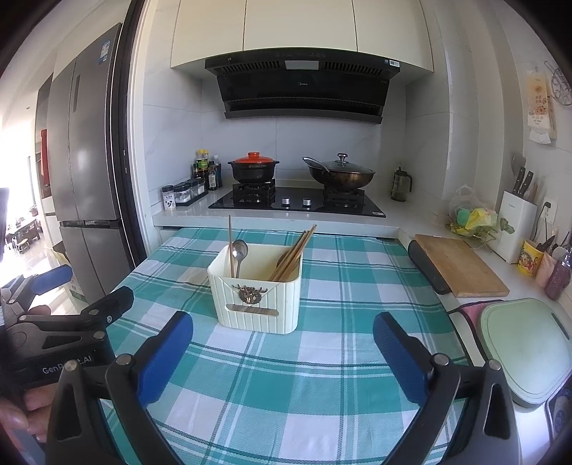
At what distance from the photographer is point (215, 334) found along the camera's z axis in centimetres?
39.0

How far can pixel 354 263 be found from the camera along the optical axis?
621mm

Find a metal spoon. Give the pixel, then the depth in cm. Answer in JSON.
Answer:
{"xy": [238, 252], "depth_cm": 45.3}

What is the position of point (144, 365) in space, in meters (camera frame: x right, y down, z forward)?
(-0.054, 0.046, 0.065)

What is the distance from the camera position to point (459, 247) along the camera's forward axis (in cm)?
54.6

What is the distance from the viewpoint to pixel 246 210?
2.880 feet

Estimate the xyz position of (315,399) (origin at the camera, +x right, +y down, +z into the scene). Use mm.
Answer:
(51, 231, 274)

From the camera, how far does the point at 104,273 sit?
1.004 metres

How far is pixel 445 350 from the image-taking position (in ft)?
1.037

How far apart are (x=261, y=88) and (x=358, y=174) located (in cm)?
67.1

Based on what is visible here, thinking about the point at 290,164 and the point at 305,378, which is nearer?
the point at 305,378

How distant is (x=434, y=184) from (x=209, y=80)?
1.405m

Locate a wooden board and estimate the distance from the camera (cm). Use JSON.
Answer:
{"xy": [461, 264], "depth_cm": 45.5}

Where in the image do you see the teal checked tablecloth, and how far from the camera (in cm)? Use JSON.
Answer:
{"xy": [286, 375], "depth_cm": 31.5}

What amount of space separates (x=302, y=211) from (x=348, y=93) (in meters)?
0.696

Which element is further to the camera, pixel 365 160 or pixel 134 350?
pixel 365 160

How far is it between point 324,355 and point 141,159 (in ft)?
3.045

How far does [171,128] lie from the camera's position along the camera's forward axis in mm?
875

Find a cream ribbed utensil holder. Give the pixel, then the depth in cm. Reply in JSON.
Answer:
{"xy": [257, 304], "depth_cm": 36.6}

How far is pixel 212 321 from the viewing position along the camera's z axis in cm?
42.0

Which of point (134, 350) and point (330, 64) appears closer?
point (134, 350)
